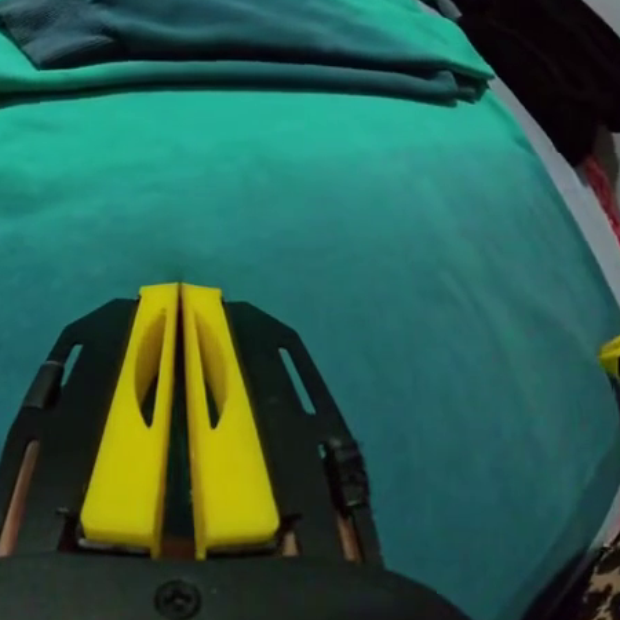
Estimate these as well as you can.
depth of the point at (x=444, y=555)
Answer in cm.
About 21.9 centimetres.
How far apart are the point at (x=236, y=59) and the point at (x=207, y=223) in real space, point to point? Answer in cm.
About 15.7 centimetres.
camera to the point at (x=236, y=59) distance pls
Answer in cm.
About 26.5 centimetres.
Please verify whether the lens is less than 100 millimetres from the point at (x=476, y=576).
No.
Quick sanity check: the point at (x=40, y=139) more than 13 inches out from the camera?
No.
